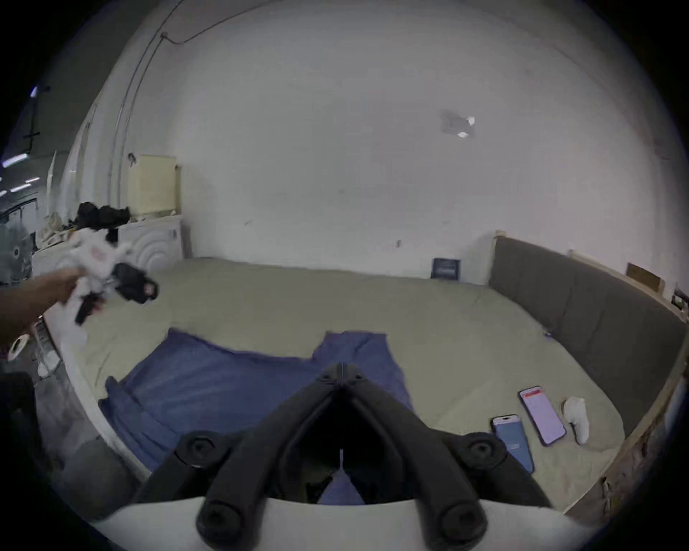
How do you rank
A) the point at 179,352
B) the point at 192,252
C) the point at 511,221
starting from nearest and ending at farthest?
the point at 179,352 → the point at 511,221 → the point at 192,252

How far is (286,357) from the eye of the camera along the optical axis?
45.1 centimetres

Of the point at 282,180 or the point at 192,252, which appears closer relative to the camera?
the point at 282,180

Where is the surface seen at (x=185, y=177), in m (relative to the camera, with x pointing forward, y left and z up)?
(1.203, 1.301, 0.802)

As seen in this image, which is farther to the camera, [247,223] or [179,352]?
[247,223]

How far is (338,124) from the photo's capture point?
3.222 feet

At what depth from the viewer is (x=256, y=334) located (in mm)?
526

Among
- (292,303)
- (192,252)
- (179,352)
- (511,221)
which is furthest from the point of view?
(192,252)

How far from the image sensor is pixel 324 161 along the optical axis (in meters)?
1.06

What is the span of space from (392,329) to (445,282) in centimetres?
64.9

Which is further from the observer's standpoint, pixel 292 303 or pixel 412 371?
pixel 292 303

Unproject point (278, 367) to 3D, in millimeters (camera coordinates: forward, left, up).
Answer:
(414, 149, -207)

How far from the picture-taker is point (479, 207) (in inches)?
39.49

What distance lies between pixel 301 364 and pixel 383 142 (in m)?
1.16

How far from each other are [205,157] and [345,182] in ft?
3.67

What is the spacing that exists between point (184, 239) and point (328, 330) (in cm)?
159.8

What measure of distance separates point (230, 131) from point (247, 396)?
157.6 cm

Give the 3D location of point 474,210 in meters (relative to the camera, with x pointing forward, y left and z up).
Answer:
(1.017, -0.770, 0.388)

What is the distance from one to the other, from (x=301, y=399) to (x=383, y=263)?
1.15m

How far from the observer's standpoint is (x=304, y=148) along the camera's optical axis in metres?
1.05

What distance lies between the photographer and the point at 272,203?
117.8cm

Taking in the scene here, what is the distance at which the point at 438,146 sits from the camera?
3.098ft

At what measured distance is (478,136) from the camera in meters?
0.87
